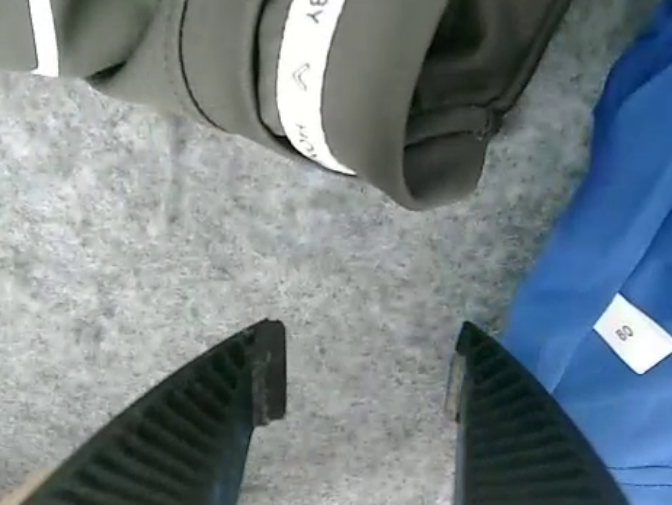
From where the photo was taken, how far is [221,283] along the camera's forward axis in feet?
0.670

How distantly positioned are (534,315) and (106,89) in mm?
123

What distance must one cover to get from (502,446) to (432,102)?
8.8 cm

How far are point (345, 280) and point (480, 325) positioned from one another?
0.045 meters

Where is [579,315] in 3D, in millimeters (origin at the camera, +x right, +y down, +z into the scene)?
(60, 15, 165)

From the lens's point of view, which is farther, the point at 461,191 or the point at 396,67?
the point at 461,191

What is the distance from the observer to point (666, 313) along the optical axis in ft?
0.531

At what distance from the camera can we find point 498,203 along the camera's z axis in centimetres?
18.3

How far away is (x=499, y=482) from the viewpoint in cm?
9.1

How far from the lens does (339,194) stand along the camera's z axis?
184mm

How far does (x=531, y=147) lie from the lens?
0.173 m

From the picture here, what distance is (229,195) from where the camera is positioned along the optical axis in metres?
0.186

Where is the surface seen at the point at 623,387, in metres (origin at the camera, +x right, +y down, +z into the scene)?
(0.076, 0.036, 0.179)

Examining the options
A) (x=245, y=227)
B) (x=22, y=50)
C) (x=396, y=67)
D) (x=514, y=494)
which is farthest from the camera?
(x=245, y=227)

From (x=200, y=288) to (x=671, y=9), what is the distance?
14.5cm

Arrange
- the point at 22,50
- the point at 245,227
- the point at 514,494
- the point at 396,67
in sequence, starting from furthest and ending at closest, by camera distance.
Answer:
the point at 245,227
the point at 22,50
the point at 396,67
the point at 514,494

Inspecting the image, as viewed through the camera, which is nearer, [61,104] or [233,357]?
[233,357]

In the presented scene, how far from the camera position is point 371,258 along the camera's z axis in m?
0.196

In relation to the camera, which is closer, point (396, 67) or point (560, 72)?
point (396, 67)

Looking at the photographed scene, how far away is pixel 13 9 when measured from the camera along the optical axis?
142 mm

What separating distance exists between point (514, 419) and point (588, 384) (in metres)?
0.087

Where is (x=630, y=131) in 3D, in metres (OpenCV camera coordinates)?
(0.058, -0.024, 0.131)

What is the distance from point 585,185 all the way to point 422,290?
6.7 centimetres
